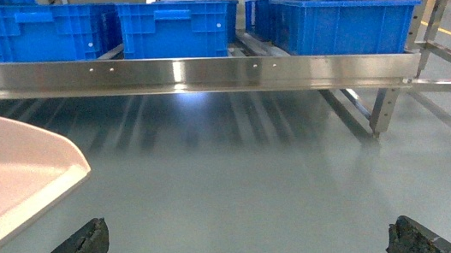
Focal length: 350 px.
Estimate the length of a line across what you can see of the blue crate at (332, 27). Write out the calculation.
Real size ≈ 45.4 cm
Endpoints: (274, 28), (409, 26)
Apparent size = √((409 − 274)² + (28 − 26)²) = 135 px
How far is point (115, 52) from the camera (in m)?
1.101
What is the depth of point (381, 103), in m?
1.275
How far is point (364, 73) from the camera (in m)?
1.027
